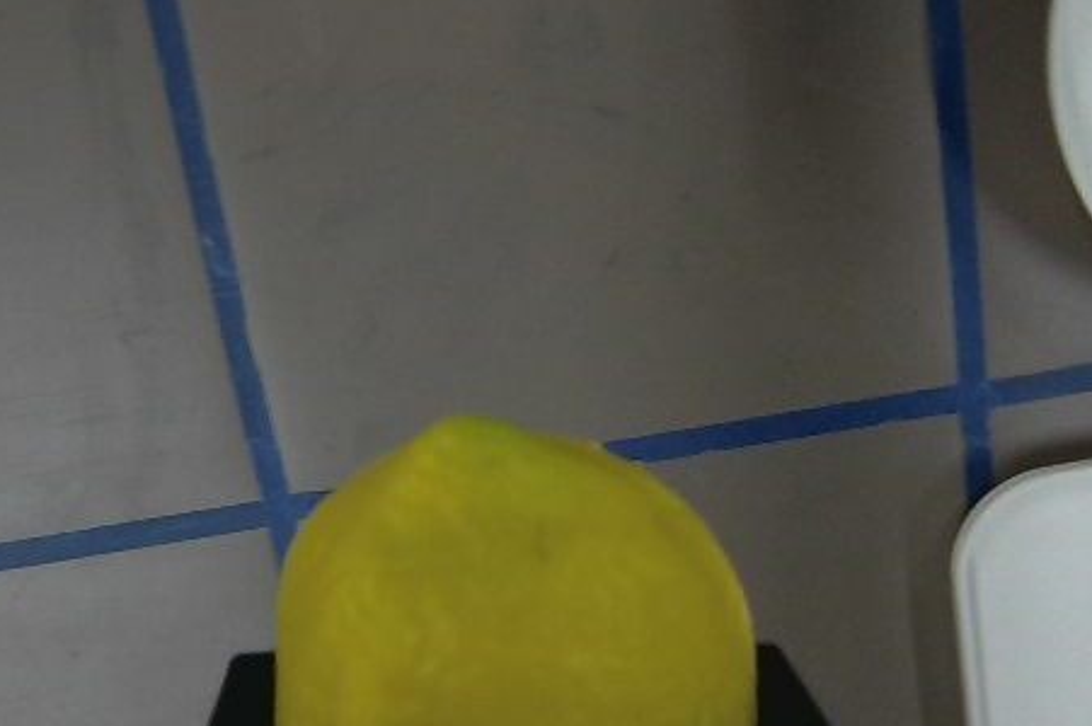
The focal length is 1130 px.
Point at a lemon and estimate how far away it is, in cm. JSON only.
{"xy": [519, 693], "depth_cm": 12.0}
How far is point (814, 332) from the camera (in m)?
0.375
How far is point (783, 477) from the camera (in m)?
0.386
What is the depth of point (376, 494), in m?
0.136
